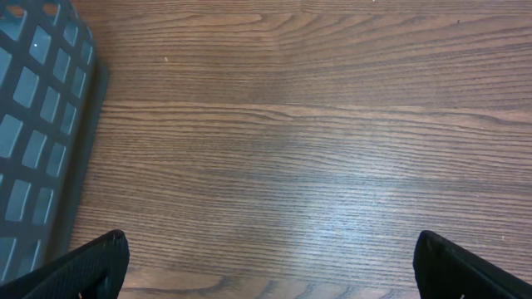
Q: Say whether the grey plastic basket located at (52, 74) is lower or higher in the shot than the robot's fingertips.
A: higher
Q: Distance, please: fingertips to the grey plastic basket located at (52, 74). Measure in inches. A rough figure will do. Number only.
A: 8
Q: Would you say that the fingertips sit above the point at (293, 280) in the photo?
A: yes
